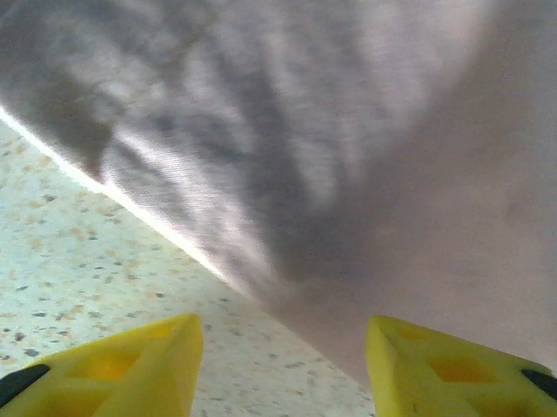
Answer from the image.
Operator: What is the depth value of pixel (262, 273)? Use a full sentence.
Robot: Pixel (262, 273) is at a depth of 11.1 centimetres.
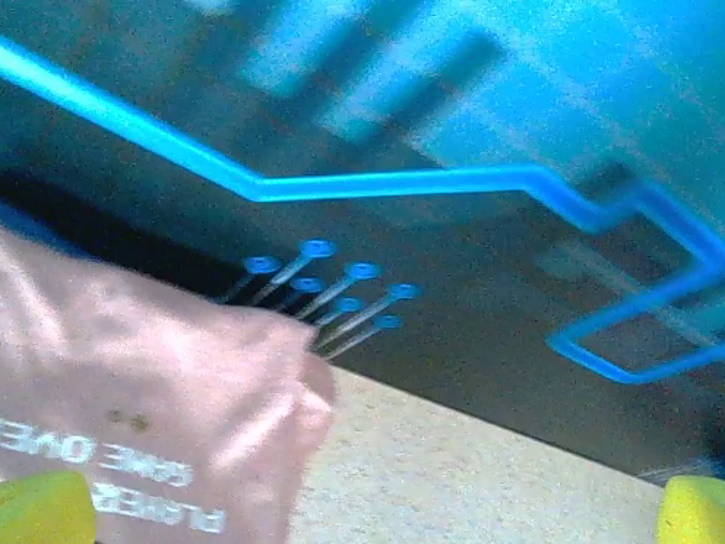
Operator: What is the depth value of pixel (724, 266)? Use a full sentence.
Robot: Pixel (724, 266) is at a depth of 36.7 centimetres.
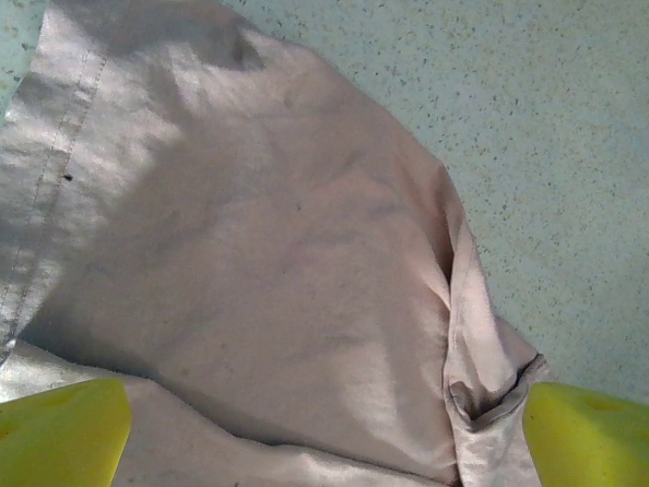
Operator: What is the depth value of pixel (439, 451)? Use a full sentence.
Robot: Pixel (439, 451) is at a depth of 31.2 centimetres.
